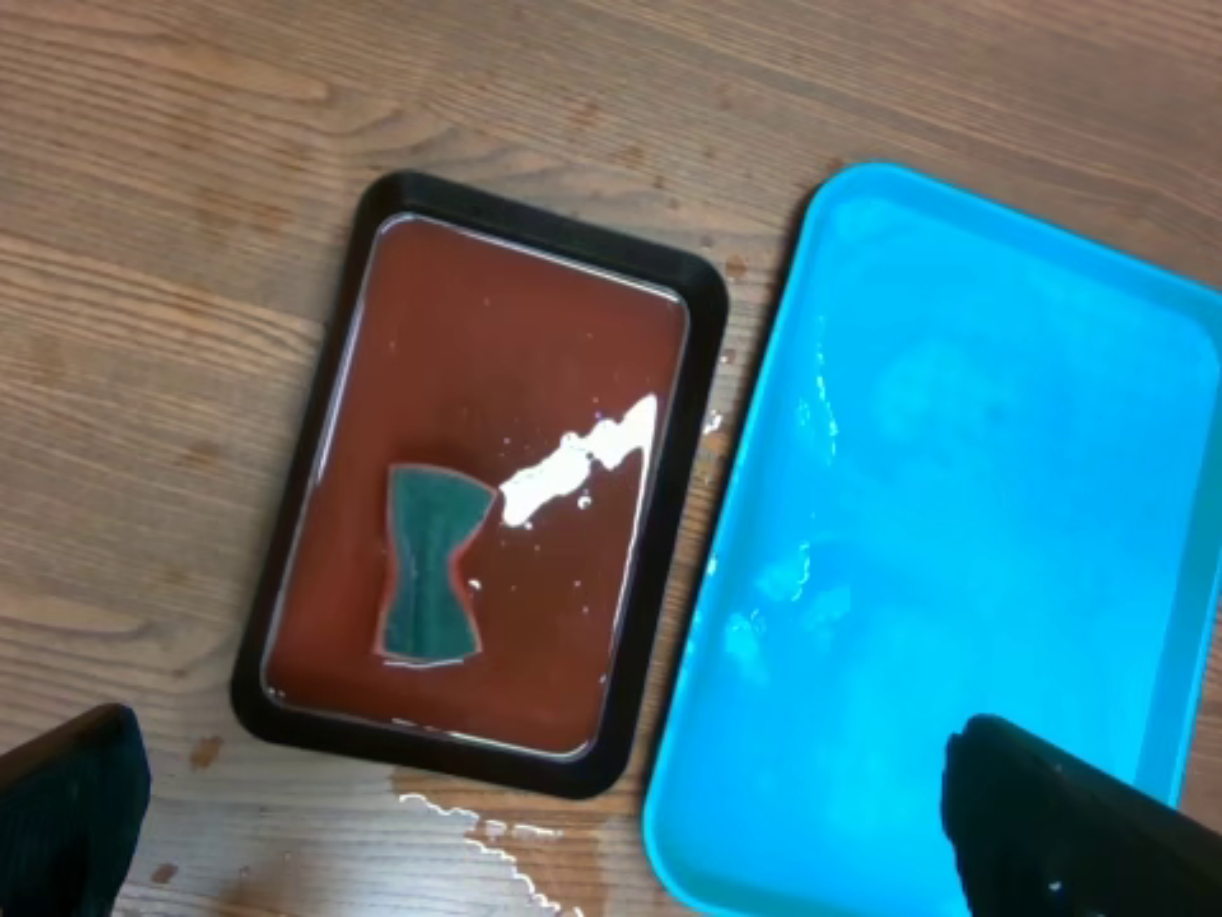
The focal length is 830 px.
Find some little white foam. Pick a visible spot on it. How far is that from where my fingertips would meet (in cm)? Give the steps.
Where the fingertips would meet: at (539, 753), depth ≈ 9.5 cm
Little white foam: at (571, 464), depth ≈ 42.9 cm
Forward = object depth - fingertip depth = 42.9 - 9.5 = 33.4 cm
Right of the fingertips ≈ 1.3 cm
Down from the fingertips ≈ -3.1 cm
Straight-line distance = sqrt(forward^2 + right^2 + down^2) = sqrt(33.4^2 + 1.3^2 + (-3.1)^2) = 33.6 cm
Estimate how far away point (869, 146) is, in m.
0.473
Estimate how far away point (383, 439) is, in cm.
41.4
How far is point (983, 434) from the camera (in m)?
0.470
